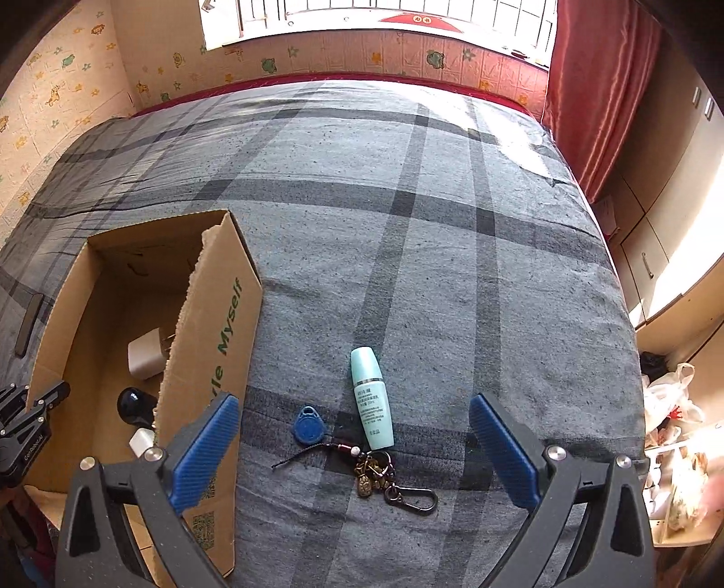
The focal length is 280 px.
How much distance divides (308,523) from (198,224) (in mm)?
265

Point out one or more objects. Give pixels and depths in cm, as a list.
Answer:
- grey plaid bedspread (407, 203): 34.8 cm
- pale green plastic bottle (370, 398): 21.2 cm

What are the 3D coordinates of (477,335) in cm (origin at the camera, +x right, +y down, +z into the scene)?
(11.8, 2.1, 25.5)

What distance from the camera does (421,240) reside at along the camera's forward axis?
31.6 cm

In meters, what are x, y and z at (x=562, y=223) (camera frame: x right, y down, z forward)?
(0.321, -0.142, 0.331)

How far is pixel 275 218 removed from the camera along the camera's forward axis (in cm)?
33.9

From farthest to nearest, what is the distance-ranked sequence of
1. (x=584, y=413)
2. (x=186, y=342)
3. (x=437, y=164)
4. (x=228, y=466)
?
(x=437, y=164)
(x=584, y=413)
(x=228, y=466)
(x=186, y=342)

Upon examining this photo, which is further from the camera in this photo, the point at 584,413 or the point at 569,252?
the point at 569,252

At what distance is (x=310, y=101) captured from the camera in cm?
52.8

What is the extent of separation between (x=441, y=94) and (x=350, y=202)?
531 millimetres

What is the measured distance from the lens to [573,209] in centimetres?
34.6

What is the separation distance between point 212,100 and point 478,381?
1.025 m

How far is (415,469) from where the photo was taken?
0.201 meters

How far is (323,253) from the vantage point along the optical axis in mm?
308

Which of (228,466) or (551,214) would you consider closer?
(228,466)

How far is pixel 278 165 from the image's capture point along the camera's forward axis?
1.320ft

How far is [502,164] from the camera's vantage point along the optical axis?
409mm

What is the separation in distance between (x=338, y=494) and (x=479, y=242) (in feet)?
1.030
